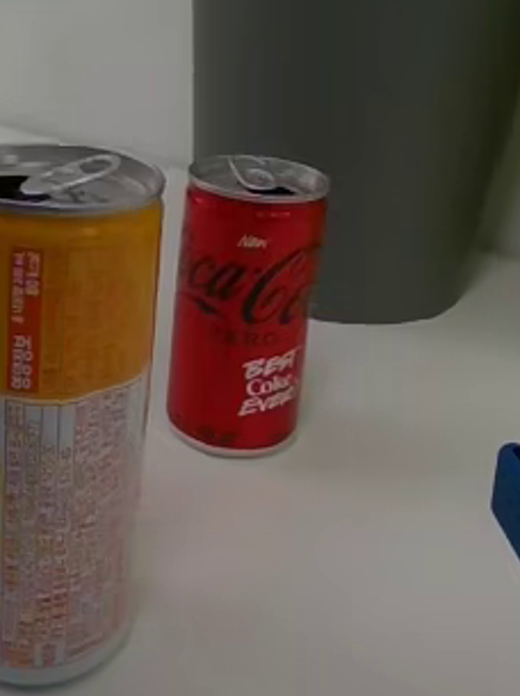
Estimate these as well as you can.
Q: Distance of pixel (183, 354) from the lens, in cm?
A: approximately 33.7 cm
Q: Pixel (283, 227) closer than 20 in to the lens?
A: yep
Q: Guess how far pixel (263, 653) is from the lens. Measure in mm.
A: approximately 265 mm
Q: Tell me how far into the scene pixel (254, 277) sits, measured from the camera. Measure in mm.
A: approximately 311 mm
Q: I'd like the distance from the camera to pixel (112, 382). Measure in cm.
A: approximately 20.7 cm
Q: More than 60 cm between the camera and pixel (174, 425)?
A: nope
